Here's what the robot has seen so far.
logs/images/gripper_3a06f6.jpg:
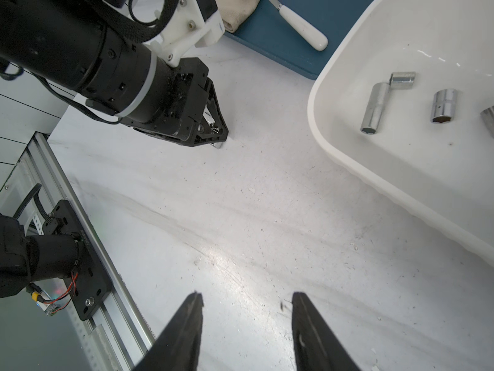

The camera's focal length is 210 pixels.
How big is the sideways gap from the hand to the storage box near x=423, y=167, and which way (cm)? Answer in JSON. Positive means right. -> {"right_cm": 17.1}
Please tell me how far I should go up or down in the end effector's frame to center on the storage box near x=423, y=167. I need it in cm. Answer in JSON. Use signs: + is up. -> {"up_cm": 1.2}
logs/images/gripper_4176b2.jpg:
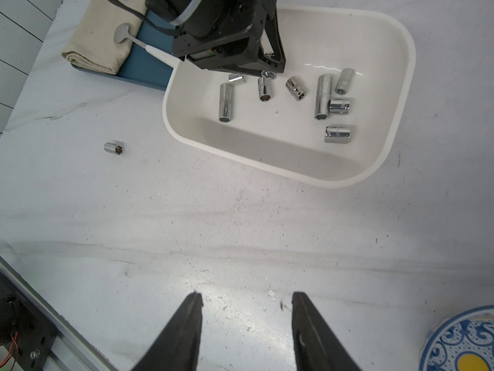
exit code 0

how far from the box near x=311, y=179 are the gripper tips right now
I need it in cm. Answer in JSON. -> {"estimate_cm": 12.3}
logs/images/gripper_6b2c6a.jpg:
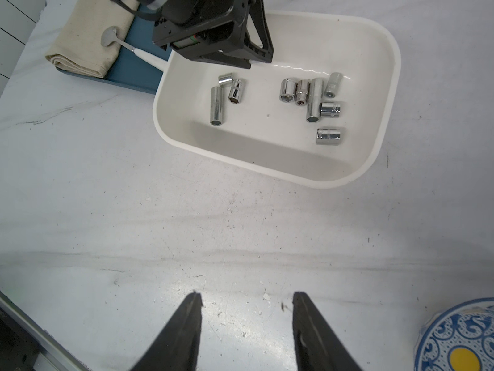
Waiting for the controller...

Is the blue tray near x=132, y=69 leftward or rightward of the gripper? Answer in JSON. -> {"estimate": "left"}
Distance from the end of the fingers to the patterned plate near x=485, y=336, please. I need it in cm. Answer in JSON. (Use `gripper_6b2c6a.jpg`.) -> {"estimate_cm": 23.9}
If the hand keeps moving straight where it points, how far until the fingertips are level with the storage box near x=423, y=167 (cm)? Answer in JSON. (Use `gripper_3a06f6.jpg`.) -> {"estimate_cm": 12.9}
